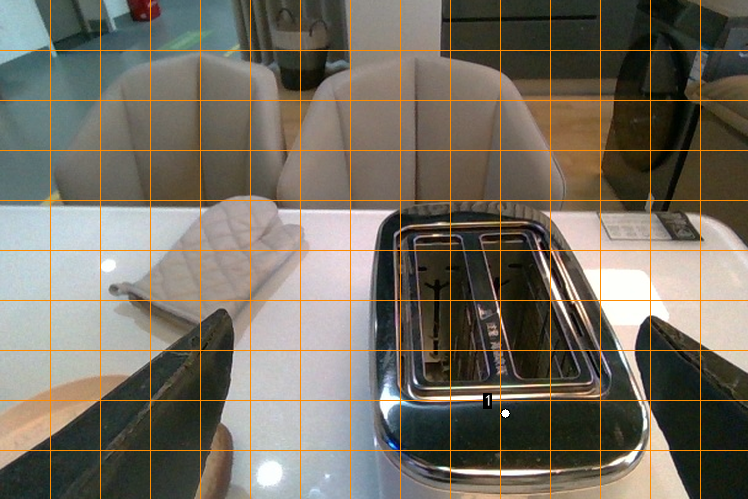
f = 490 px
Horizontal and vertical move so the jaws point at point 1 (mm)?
50 millimetres right / 148 millimetres down.
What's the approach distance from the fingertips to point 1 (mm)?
96 millimetres.
